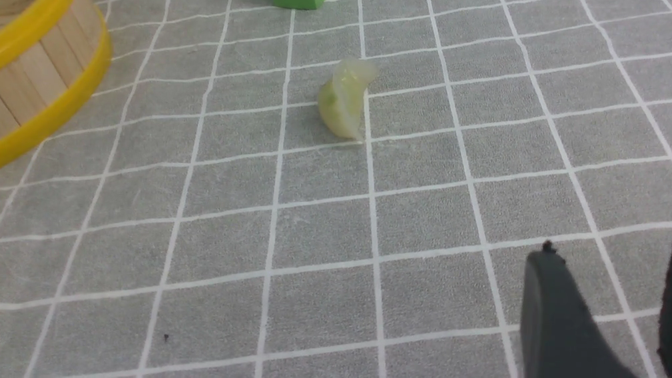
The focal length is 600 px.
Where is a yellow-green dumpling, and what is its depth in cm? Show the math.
Location: (345, 99)
Edge pixels: (318, 92), (364, 101)
Size in the image = sqrt((364 - 318)^2 + (101 - 92)^2) = 47 px
True size: about 2.7 cm
Depth = focal length * true size / size in the image = 600 * 2.7 / 47 = 34.5 cm
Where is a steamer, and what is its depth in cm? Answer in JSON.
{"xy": [22, 71], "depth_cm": 33.9}
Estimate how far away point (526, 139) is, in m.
0.31
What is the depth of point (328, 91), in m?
0.33
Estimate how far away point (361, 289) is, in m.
0.26
